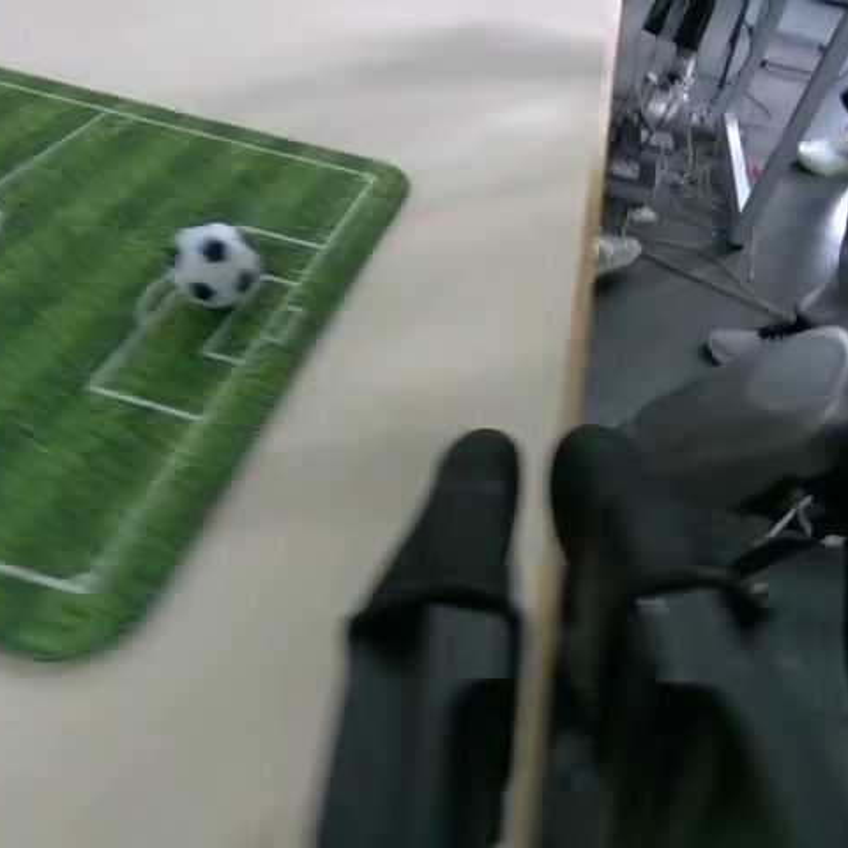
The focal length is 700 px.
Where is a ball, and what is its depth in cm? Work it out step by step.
Position in the image: (214, 265)
Edges: (174, 265), (262, 265)
Apparent size = 262 - 174 = 88 px
Real size ≈ 2.4 cm
Distance = focal length * real size / apparent size = 700 * 2.4 / 88 = 19.1 cm
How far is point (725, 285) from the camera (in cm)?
158.5
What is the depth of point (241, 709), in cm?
12.5
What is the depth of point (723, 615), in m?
0.075
